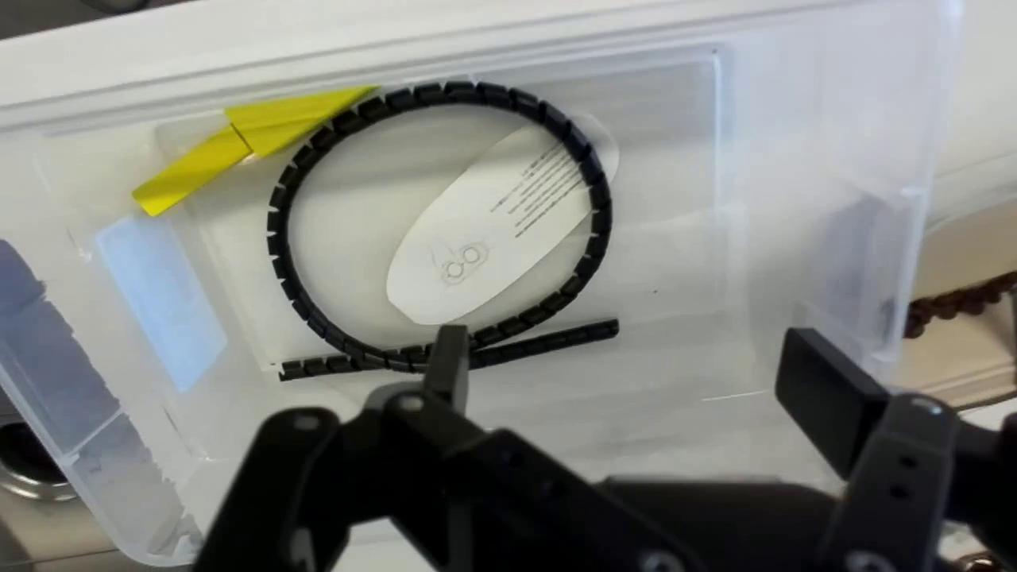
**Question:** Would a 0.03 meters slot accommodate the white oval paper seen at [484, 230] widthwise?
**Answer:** no

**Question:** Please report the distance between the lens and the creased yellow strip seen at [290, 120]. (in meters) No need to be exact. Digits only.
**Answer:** 0.25

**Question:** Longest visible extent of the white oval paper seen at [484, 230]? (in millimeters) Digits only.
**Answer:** 126

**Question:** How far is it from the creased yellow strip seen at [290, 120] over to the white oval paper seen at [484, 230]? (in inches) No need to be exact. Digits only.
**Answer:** 4

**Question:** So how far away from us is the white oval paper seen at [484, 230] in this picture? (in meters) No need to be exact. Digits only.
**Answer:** 0.31

